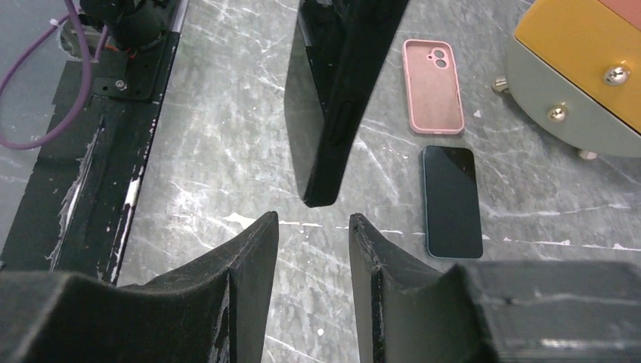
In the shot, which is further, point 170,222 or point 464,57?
point 464,57

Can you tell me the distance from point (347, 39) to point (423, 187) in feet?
1.202

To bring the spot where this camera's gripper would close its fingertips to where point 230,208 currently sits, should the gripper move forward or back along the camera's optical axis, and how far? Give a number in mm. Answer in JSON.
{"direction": "forward", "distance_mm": 240}

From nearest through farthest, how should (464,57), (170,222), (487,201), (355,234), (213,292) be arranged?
(213,292) < (355,234) < (170,222) < (487,201) < (464,57)

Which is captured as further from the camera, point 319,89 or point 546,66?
point 546,66

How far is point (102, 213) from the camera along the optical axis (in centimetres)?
37.0

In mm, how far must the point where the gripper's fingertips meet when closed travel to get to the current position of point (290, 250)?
244

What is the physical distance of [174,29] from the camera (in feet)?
1.514

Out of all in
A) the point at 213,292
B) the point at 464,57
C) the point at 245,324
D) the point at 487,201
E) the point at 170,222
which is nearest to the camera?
the point at 213,292

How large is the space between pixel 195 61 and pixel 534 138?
0.493 m

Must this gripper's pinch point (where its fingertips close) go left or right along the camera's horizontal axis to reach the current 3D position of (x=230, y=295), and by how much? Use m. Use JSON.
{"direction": "left", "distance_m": 0.017}

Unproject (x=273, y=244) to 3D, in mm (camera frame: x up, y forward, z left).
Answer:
(-27, 135, 22)

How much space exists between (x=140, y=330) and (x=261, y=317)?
7.1cm

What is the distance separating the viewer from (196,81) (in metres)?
0.440

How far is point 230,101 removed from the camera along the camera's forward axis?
0.435 meters

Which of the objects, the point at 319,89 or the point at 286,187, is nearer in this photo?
the point at 319,89

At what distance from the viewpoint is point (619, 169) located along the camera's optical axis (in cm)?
47.0

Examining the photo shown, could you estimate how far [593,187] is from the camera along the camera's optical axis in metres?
0.456

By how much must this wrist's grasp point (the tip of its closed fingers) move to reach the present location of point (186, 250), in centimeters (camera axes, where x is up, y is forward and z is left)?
(-6.1, 22.0, 15.3)

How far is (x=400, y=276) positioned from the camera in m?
0.076

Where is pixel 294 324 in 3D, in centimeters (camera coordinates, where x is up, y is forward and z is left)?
(-15.8, 35.7, 3.5)

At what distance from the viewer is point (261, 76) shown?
0.453 metres

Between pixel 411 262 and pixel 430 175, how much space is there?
354mm

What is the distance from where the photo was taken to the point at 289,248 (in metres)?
0.382

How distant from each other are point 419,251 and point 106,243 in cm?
36.0

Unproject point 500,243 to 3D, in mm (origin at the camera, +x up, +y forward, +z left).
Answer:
(-80, 414, -221)

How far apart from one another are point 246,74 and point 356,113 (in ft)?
1.290
